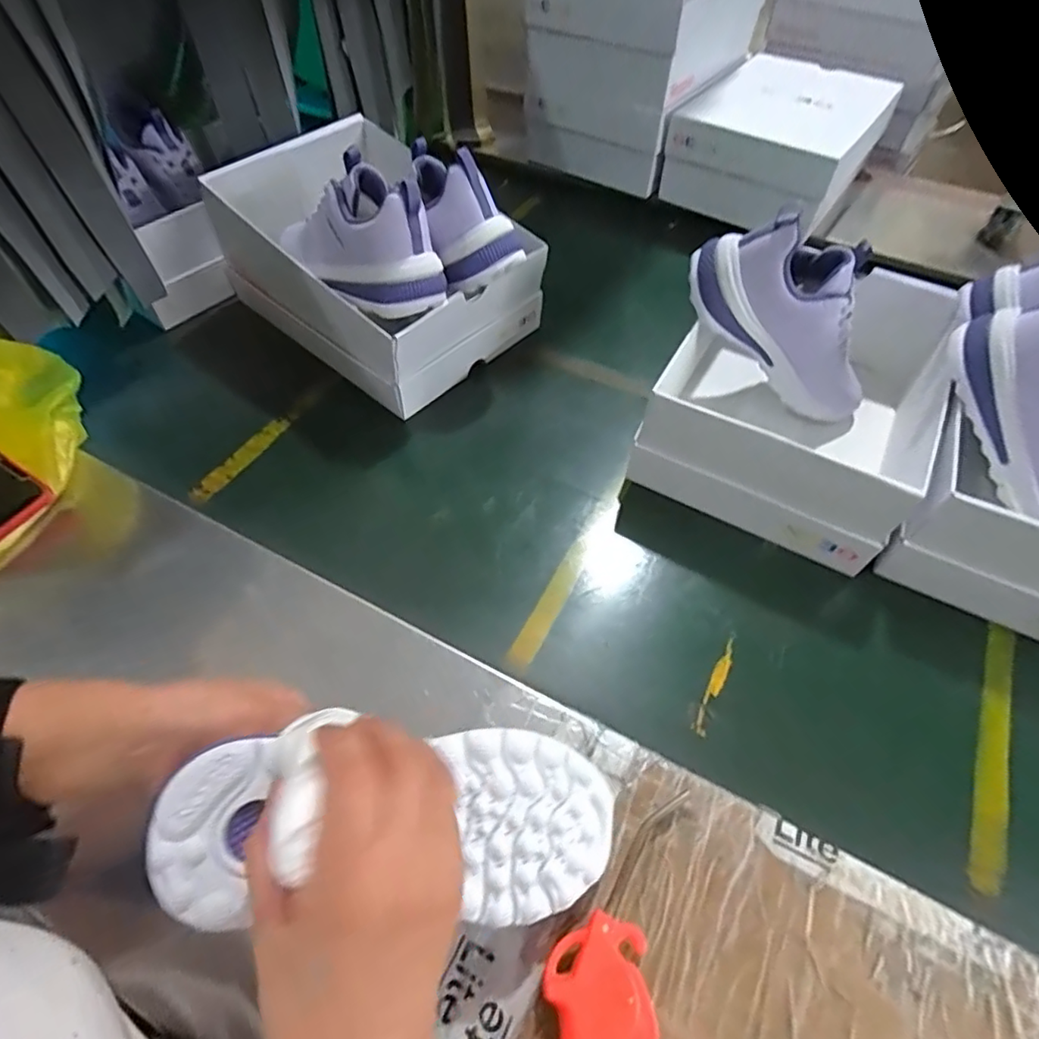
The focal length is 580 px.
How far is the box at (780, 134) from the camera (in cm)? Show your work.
Edges: (668, 122), (863, 165)
True span: about 29.2 cm
Span in pixels = sqrt((863 - 668)^2 + (165 - 122)^2) = 200 px
Distance = focal length * true span / span in pixels = 580 * 29.2 / 200 = 84.7 cm
